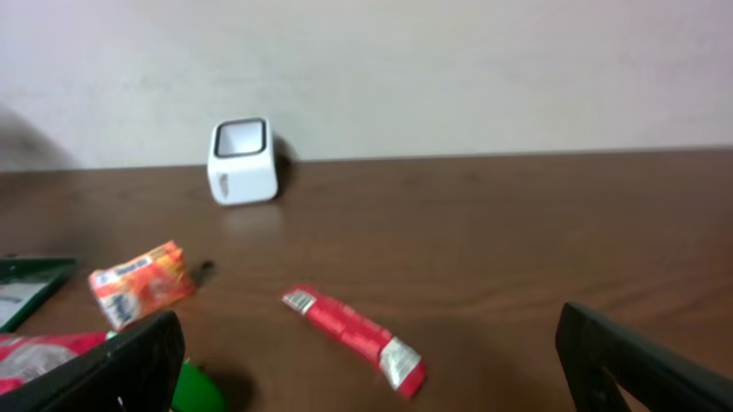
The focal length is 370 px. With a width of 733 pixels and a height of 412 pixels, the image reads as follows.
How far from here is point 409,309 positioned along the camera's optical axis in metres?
0.32

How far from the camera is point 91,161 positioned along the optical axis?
665mm

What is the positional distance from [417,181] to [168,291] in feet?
1.10

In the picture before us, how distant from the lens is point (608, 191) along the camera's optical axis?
46.0cm

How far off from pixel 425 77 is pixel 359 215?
0.757ft

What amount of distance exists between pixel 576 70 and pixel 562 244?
276 mm

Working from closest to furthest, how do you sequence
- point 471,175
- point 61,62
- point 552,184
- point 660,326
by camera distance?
point 660,326 < point 552,184 < point 471,175 < point 61,62

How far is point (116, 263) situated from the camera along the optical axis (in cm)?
41.2

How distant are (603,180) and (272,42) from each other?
491 millimetres

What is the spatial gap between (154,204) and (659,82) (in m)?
0.73

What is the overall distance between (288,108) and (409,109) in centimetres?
18.7

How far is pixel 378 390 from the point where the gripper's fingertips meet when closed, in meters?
0.19

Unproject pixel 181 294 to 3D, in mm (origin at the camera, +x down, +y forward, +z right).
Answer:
(85, 350, -172)

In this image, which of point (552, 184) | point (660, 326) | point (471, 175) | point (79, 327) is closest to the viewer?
point (660, 326)

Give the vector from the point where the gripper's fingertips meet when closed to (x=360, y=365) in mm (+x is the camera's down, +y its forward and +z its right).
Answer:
(85, 182, -2)

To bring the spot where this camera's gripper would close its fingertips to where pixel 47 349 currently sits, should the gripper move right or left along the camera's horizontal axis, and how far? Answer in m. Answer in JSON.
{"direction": "left", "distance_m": 0.230}

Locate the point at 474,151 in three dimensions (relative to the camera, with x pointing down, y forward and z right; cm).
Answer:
(-8.3, 58.4, 17.5)

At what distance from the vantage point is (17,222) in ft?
1.70

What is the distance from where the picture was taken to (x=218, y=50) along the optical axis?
543mm

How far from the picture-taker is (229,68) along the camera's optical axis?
0.55 metres

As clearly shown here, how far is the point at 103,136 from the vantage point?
0.64 metres

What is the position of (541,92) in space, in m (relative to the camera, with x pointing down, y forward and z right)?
(-0.160, 0.527, 0.254)

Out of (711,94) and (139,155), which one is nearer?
(711,94)

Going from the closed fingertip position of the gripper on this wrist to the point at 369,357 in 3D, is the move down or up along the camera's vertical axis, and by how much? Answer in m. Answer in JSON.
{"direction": "down", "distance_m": 0.077}

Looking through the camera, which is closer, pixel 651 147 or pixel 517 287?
pixel 517 287

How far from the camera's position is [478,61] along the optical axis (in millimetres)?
515
